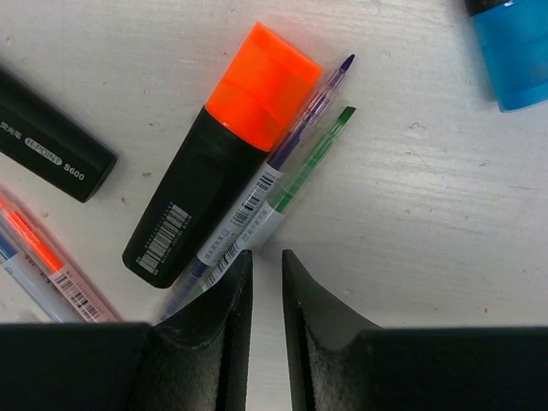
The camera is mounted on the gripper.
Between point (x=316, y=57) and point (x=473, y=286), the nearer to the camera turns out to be point (x=316, y=57).
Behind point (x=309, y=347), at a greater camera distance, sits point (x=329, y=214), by 0.087 m.
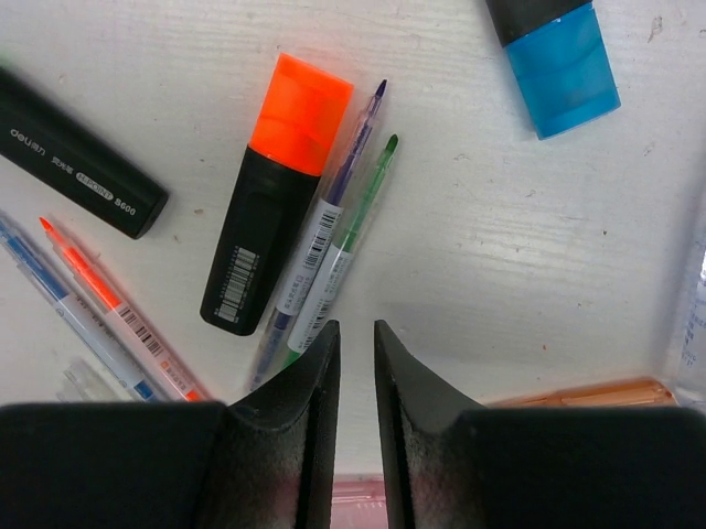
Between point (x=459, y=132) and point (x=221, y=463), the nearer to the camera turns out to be point (x=221, y=463).
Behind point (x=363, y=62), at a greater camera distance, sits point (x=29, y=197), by 0.025 m.
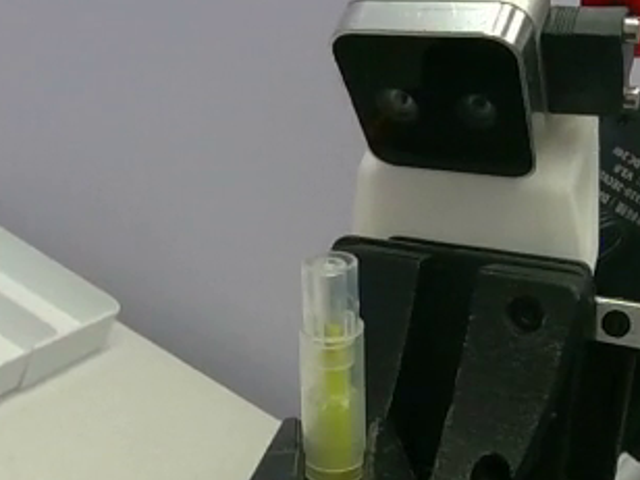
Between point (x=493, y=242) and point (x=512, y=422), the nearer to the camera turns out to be point (x=512, y=422).
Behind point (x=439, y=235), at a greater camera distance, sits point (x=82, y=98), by 0.670 m.
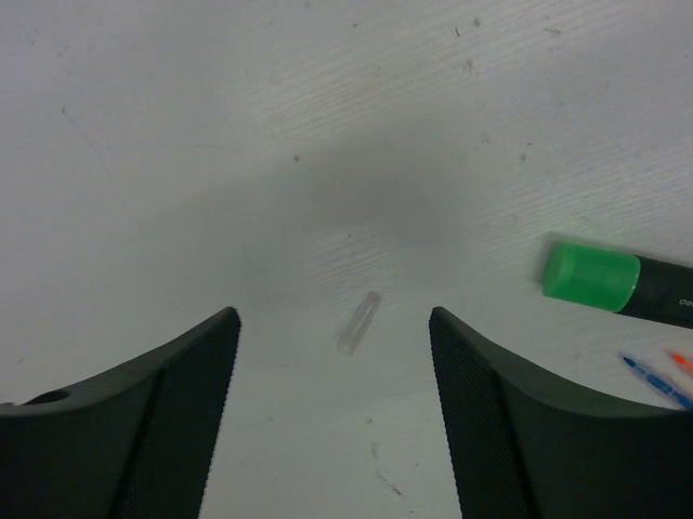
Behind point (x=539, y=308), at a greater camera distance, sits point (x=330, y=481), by 0.064 m.
